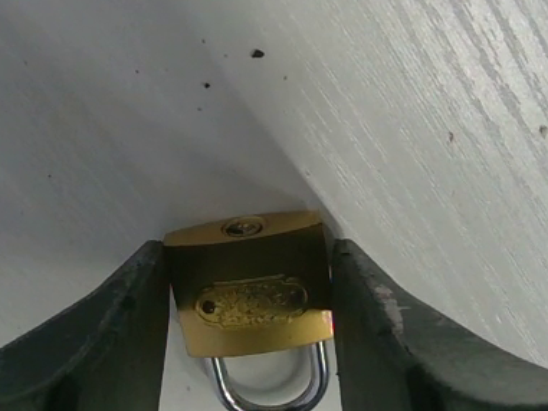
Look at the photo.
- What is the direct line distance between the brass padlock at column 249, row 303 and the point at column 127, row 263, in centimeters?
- Close to 2.9 cm.
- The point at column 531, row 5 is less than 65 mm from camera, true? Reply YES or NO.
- NO.
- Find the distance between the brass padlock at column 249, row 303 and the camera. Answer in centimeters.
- Approximately 14.1 cm.
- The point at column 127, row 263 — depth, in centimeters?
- It's about 13.1 cm away.
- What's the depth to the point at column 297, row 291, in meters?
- 0.141 m from the camera.
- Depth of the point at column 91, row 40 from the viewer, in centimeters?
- Maybe 12.9 cm.
